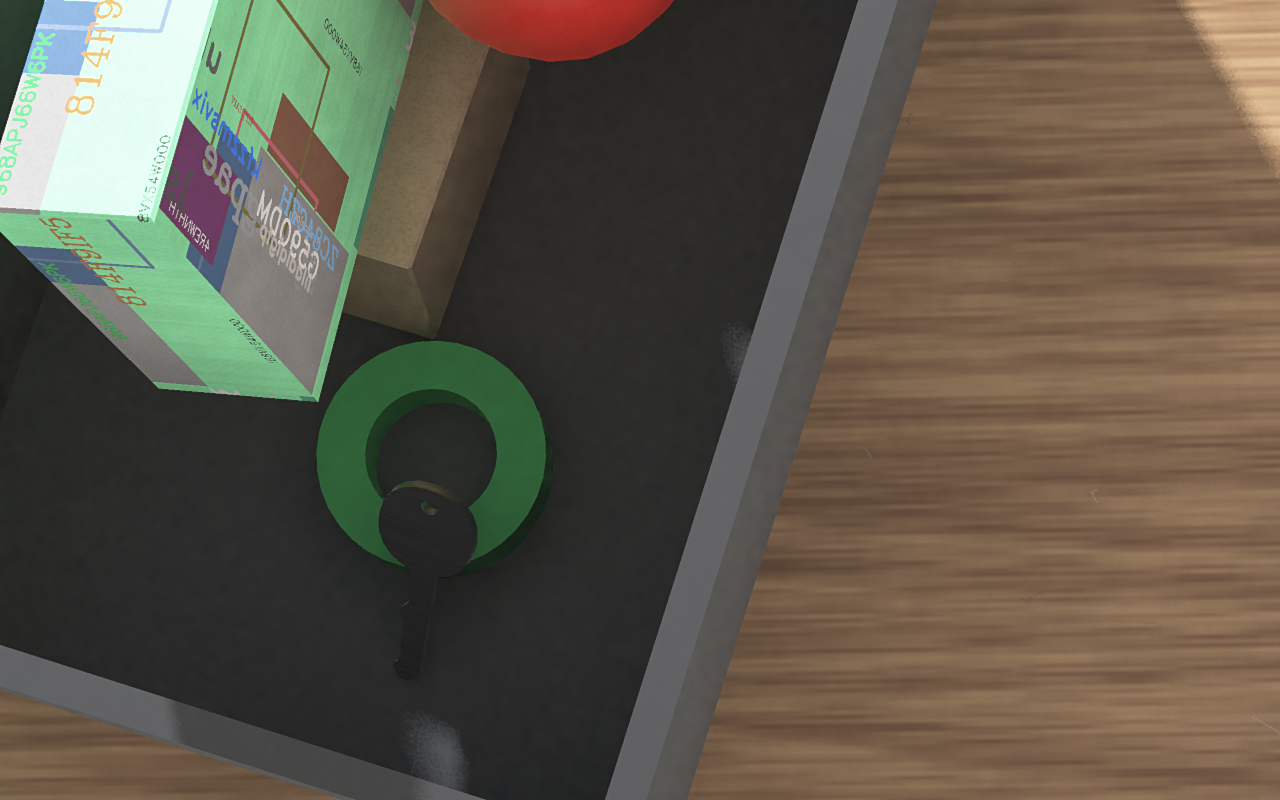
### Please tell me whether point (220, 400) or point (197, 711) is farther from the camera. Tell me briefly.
Looks like point (220, 400).

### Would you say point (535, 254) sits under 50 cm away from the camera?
nope

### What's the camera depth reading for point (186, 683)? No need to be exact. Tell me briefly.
Roughly 79 cm.

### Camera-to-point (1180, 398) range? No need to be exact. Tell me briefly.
79 cm.

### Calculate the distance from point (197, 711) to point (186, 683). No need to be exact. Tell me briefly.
About 12 cm.

